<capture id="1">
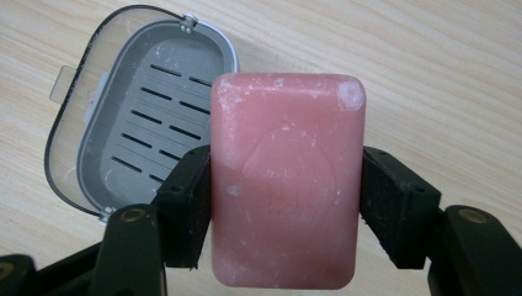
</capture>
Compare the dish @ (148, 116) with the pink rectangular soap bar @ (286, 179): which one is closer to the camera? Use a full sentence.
Between the dish @ (148, 116) and the pink rectangular soap bar @ (286, 179), the lens is nearest to the pink rectangular soap bar.
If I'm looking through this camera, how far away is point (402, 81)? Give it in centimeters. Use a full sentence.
From the lens, point (402, 81) is about 20.6 centimeters away.
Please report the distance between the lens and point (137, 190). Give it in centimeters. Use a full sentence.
Along the camera's viewing axis, point (137, 190) is 16.4 centimeters out.
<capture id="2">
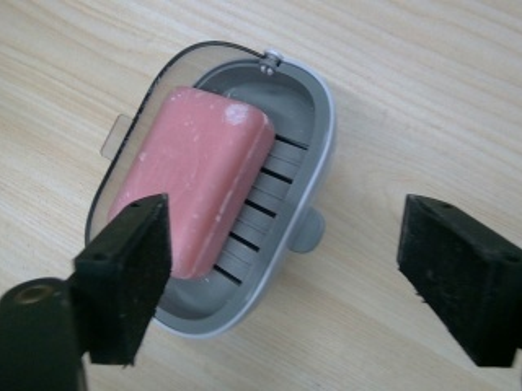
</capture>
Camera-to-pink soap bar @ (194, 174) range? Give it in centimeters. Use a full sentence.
The distance between the lens and the pink soap bar @ (194, 174) is 14.4 centimeters.
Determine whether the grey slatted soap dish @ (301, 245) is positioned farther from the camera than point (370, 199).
no
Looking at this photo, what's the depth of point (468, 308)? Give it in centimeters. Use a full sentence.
The z-distance from the camera to point (468, 308) is 7.4 centimeters.
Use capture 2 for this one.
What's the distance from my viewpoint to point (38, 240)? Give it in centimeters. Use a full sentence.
Point (38, 240) sits 20.7 centimeters from the camera.
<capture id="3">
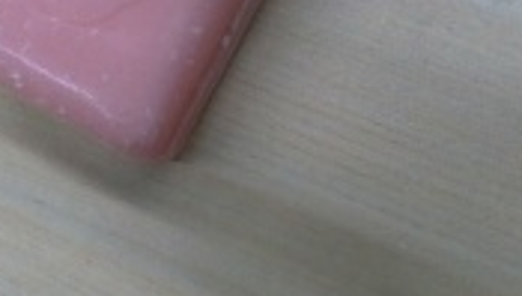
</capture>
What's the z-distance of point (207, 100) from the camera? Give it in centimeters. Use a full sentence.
Point (207, 100) appears at a camera distance of 13.8 centimeters.
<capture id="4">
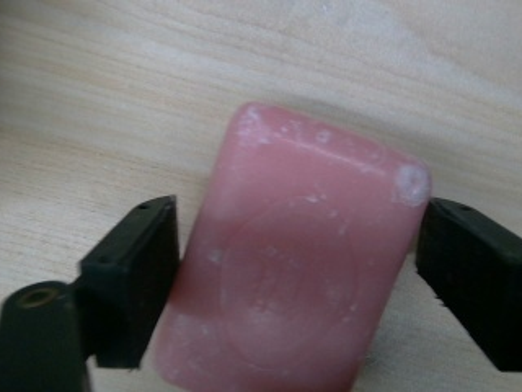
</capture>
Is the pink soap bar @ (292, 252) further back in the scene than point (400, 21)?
no
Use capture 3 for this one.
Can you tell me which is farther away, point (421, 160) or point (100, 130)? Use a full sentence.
Of point (421, 160) and point (100, 130), the one sitting further away is point (421, 160).
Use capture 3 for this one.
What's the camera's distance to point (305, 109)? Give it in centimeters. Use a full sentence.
The camera is separated from point (305, 109) by 14.6 centimeters.
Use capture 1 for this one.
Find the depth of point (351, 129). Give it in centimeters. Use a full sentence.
From the lens, point (351, 129) is about 8.3 centimeters away.
